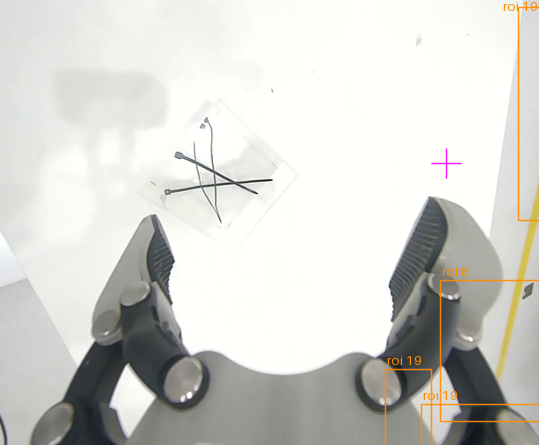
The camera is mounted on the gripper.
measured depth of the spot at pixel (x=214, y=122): 22.8cm
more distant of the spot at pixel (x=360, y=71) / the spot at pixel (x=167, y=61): The spot at pixel (x=360, y=71)
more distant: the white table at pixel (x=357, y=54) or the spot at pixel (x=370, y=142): The spot at pixel (x=370, y=142)
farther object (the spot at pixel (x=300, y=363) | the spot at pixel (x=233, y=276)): The spot at pixel (x=300, y=363)
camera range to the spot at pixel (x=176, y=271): 26.9cm
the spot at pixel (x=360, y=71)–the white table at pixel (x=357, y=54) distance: 1.6cm
